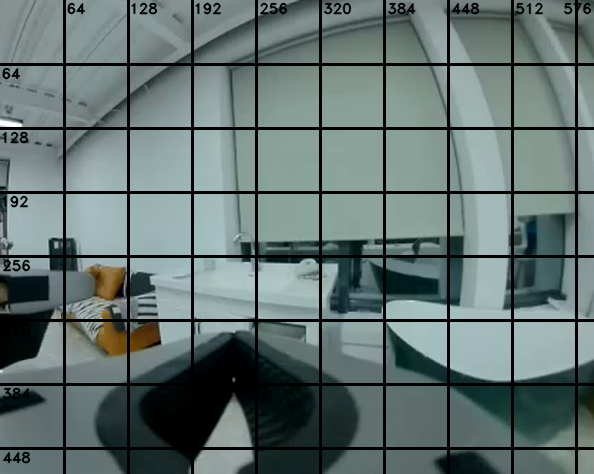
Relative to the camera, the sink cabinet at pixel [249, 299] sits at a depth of 0.90 metres.
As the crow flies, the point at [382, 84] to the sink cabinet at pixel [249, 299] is 1.56 metres.
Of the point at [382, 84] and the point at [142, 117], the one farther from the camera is the point at [142, 117].
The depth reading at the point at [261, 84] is 1.49 metres.
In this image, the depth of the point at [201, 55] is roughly 1.41 metres.
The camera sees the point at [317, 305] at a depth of 0.83 metres.
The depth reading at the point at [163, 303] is 1.09 metres.
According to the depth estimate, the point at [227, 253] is 1.50 metres from the camera.
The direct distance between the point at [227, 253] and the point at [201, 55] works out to 1.80 metres.
